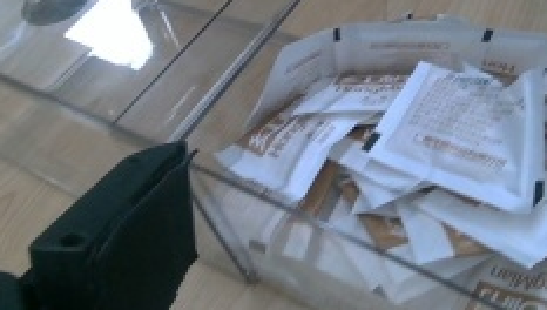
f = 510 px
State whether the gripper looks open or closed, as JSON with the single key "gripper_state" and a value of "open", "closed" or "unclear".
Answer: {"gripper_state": "unclear"}
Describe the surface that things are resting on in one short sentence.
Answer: Things are resting on a light brown surface that looks like wood.
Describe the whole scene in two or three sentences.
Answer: A clear plastic container with compartments sits on a light brown, wood-like surface, and one compartment on the right is filled with white and brown printed packets. A black part, likely a finger of the gripper, reaches in from the lower left. A bright reflection shows on the clear plastic at the upper left.
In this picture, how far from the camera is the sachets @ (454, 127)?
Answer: 18.1 cm
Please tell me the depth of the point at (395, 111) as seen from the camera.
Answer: 19.6 cm
